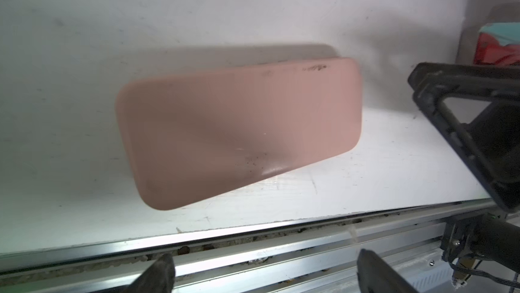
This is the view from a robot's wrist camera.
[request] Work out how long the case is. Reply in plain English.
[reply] The longest visible dimension of the case is 6.5 inches.
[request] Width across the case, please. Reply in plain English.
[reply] A grasp on the case requires a jaw opening of about 2.8 inches.
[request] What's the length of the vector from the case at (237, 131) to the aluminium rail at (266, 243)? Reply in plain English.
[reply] A straight line from the case to the aluminium rail would be 4.5 inches long.
